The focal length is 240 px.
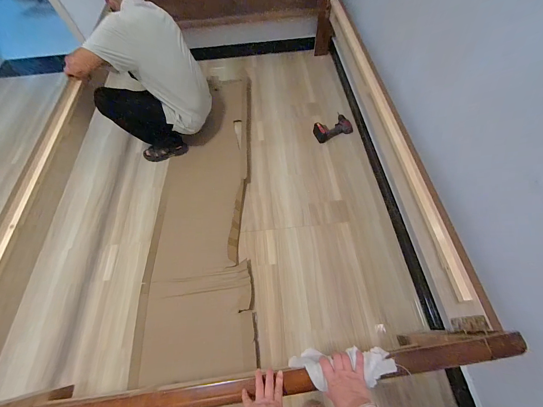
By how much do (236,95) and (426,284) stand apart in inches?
65.10

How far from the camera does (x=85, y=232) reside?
4.306 feet

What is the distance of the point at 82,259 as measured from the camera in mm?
1234

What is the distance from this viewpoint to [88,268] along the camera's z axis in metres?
1.206

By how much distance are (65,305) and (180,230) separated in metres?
0.625

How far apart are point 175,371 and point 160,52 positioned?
56.86 inches

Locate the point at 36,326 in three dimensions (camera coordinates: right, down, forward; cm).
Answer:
(-109.1, 57.1, 109.6)

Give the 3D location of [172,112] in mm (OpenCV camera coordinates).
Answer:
(-542, -500, 1296)

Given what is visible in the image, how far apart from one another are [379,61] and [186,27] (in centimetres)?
144.2

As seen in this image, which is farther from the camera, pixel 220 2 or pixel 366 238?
pixel 220 2

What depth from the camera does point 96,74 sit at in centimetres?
129.0

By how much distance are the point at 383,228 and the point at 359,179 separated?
350 millimetres

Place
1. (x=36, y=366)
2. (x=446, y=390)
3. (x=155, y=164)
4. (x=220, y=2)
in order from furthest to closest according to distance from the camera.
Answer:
(x=220, y=2) → (x=155, y=164) → (x=36, y=366) → (x=446, y=390)

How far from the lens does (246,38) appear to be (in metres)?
2.033

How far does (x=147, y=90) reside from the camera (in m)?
1.228

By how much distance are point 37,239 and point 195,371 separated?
804 mm

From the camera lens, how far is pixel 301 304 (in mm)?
1081

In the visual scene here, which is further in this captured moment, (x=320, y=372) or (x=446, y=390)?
(x=446, y=390)

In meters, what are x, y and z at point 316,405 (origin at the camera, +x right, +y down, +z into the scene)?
(0.167, 0.758, 0.883)

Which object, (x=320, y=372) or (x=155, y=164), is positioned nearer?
(x=320, y=372)

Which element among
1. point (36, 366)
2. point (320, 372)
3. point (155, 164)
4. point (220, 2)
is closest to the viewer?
point (320, 372)

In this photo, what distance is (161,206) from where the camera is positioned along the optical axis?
135.0 centimetres

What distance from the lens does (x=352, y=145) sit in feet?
5.224
